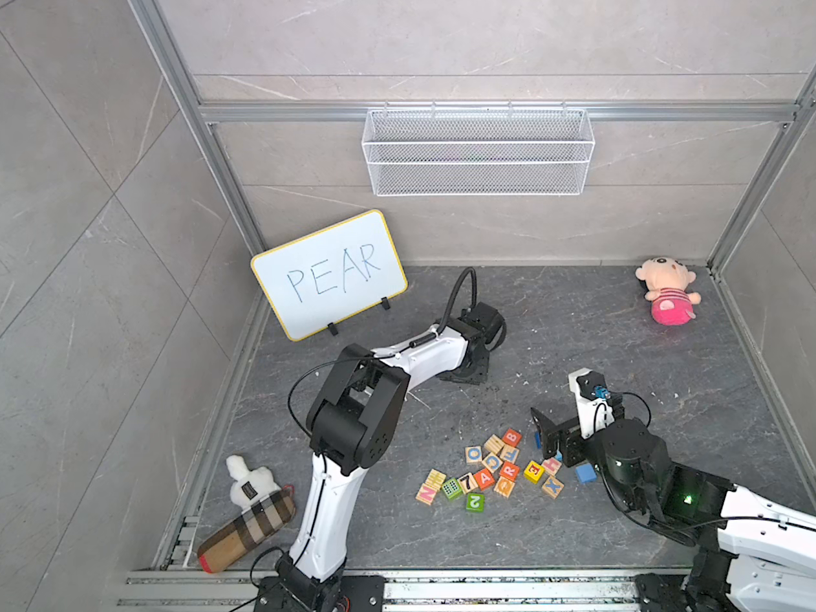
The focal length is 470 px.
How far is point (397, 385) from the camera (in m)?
0.55
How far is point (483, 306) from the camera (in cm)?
84.1
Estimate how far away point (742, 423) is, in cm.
95.7
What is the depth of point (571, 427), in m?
0.67
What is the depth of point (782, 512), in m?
0.52
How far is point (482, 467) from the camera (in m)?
0.89
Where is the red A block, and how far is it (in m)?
(485, 479), 0.865 m
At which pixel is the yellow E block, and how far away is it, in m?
(534, 472), 0.873 m
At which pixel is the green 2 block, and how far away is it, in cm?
(475, 502), 83.9 cm
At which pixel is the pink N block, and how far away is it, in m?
(426, 493), 0.854 m
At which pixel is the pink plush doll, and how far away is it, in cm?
(667, 281), 111.3 cm
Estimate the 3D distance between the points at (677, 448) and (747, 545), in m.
0.41
